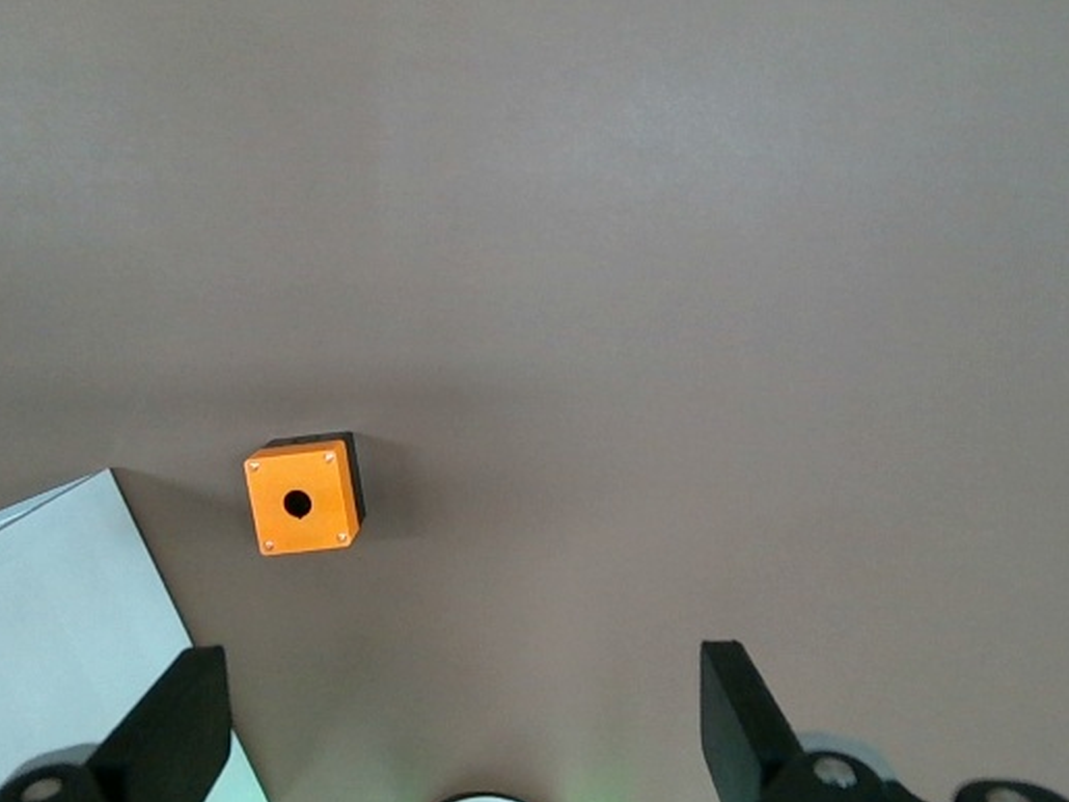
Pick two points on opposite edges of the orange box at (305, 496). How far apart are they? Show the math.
Real span ≈ 8.9 cm
Opposite edges: (298, 436), (312, 550)
Span in the image = √((312 − 298)² + (550 − 436)²) = 115 px
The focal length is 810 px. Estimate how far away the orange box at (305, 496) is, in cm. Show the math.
Distance = focal length × real span ÷ span in the image = 810 × 8.9 ÷ 115 = 62.7 cm
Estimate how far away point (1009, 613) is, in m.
0.68
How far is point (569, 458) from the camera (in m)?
0.66
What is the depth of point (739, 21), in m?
0.60
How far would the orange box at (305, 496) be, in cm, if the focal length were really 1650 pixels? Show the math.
Distance = focal length × real span ÷ span in the image = 1650 × 8.9 ÷ 115 = 127.7 cm
